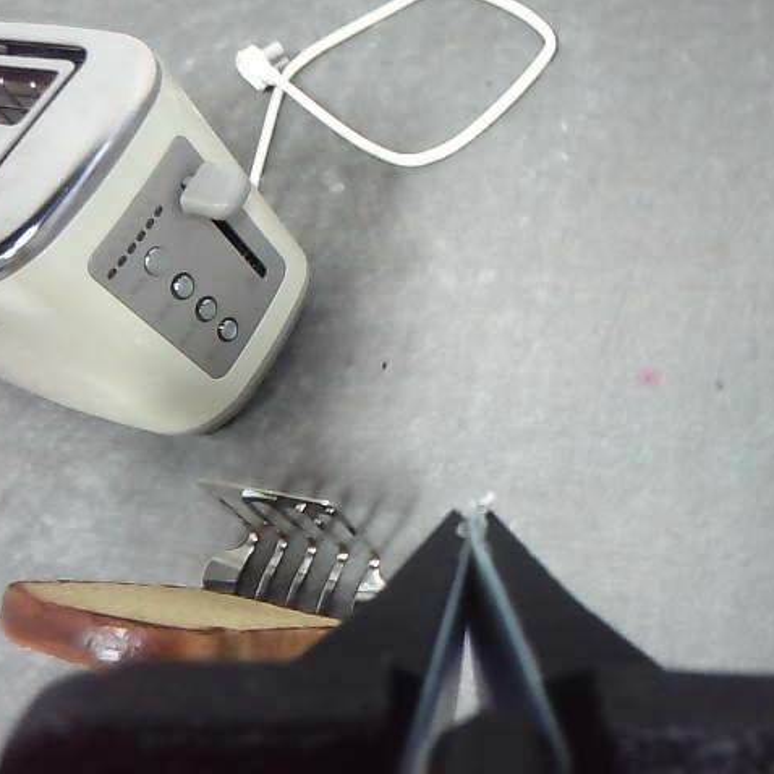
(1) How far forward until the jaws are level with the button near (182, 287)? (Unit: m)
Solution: Approx. 0.248 m.
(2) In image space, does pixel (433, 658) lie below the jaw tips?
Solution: Yes.
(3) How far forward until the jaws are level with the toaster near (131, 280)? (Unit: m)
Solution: Approx. 0.224 m.
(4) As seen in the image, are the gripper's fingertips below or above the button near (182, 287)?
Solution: In the image, the gripper's fingertips are below the button near (182, 287).
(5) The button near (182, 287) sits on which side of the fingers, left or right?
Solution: It's left for the button near (182, 287).
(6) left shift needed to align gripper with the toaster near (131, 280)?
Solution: Yes.
